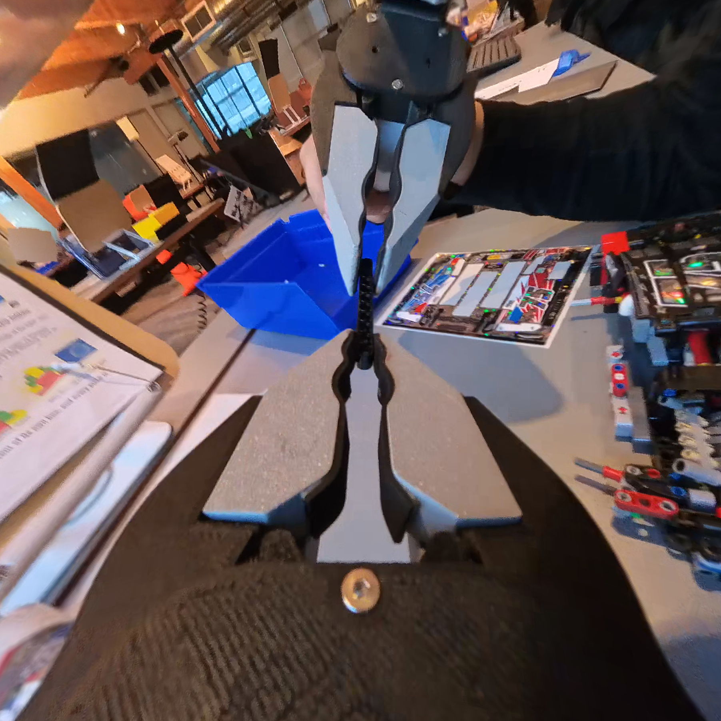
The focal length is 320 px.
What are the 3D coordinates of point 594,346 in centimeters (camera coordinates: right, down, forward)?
(19.0, -1.1, 25.9)

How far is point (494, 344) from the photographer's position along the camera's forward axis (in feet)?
1.004

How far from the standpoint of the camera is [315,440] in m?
0.081

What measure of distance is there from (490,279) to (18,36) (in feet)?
19.921

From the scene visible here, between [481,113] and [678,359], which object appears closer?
[678,359]

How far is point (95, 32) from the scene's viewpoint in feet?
16.274

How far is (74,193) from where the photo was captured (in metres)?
1.446

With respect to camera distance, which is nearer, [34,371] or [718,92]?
[718,92]

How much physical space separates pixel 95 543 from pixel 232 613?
0.422m

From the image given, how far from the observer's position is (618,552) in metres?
0.166

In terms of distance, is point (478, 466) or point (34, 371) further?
point (34, 371)

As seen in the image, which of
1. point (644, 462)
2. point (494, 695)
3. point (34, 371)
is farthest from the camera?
point (34, 371)

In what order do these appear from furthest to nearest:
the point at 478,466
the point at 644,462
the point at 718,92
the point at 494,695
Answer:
the point at 718,92, the point at 644,462, the point at 478,466, the point at 494,695

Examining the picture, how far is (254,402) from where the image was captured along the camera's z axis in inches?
3.67

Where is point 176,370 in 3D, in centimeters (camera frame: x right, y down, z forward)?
(-24.0, 1.4, 42.6)

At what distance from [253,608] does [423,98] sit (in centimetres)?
22.8

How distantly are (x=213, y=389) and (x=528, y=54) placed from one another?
1.096 meters

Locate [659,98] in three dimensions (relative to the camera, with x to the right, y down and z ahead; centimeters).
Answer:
(24.7, -21.5, 26.5)

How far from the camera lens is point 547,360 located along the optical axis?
26.8 cm

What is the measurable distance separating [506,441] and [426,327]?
29.5cm

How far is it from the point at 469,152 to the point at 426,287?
0.172 m

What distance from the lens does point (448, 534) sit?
0.060 metres

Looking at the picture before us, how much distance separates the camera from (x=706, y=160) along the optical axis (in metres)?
0.265
